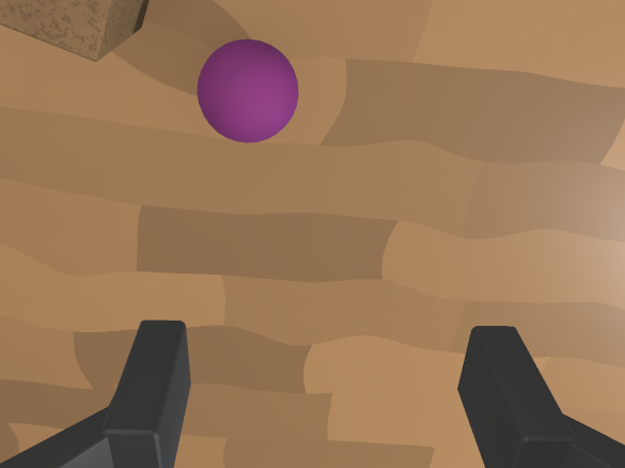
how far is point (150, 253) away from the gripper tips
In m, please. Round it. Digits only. 0.19
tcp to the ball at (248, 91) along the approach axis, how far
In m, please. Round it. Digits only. 0.12
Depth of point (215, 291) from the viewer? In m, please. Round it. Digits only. 0.30
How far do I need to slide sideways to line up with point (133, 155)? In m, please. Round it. left by 0.08
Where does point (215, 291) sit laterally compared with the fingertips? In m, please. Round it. left by 0.05
